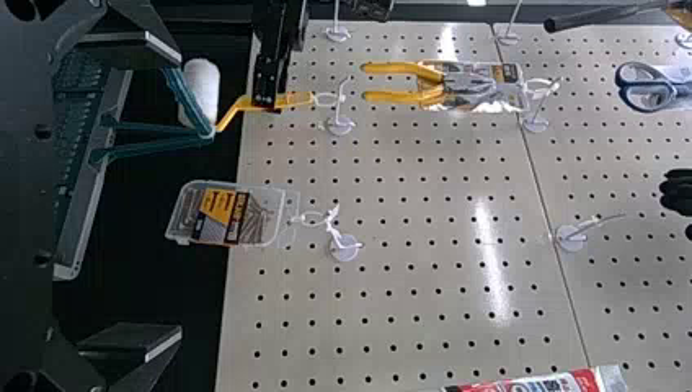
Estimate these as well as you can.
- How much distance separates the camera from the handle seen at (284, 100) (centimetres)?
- about 43.9 centimetres
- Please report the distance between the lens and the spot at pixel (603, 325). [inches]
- about 15.7 inches
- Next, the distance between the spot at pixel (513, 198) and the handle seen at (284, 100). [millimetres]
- about 321 millimetres
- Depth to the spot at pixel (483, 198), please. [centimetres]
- about 46.0 centimetres
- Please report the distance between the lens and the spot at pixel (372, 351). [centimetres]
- about 37.8 centimetres
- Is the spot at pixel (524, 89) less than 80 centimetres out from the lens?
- yep
